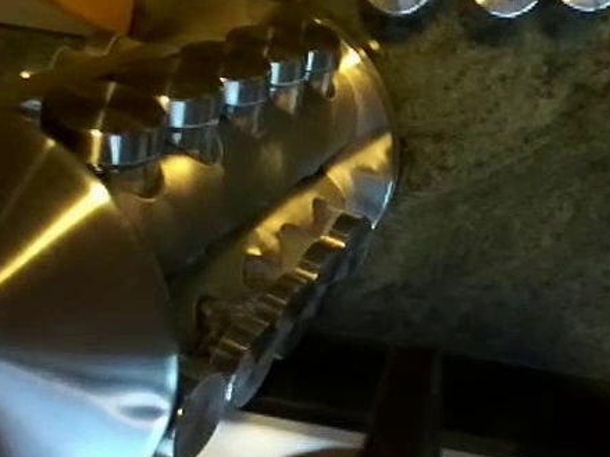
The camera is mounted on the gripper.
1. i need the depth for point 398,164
roughly 69.9 cm
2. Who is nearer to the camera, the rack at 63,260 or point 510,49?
the rack at 63,260
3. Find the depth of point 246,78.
roughly 50.0 cm
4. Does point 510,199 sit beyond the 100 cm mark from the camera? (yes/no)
no
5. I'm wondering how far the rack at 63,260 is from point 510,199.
roughly 36.2 cm
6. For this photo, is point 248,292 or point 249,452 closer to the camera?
point 248,292
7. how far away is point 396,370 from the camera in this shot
roughly 14.5 cm
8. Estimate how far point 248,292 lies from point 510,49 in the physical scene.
roughly 25.9 cm
